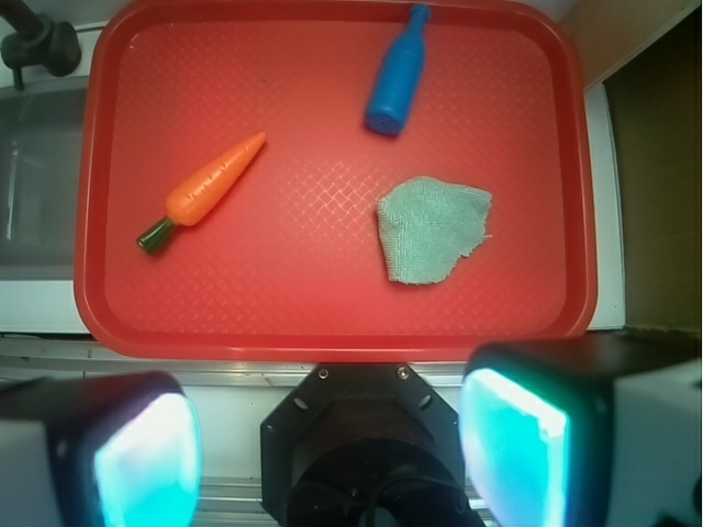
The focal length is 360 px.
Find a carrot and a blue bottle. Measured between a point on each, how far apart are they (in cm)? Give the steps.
Carrot: pixel (214, 181), depth: about 26.7 cm
Blue bottle: pixel (395, 70), depth: about 27.5 cm
Gap across the image: about 16.3 cm
Depth gap = 27.5 - 26.7 = 0.8 cm
Total distance = sqrt(gap across the image^2 + depth gap^2) = sqrt(16.3^2 + 0.8^2) = 16.3 cm
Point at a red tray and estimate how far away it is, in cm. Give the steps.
Position in the image: (328, 318)
Edges: (80, 181), (589, 181)
Size in the image = 589 - 80 = 509 px
Actual size: about 40.1 cm
Distance from the camera = focal length * actual size / size in the image = 360 * 40.1 / 509 = 28.4 cm
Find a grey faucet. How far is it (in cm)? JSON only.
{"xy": [38, 44], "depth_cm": 25.9}
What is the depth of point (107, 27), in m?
0.281
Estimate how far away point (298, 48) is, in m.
0.291
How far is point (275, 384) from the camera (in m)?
0.276
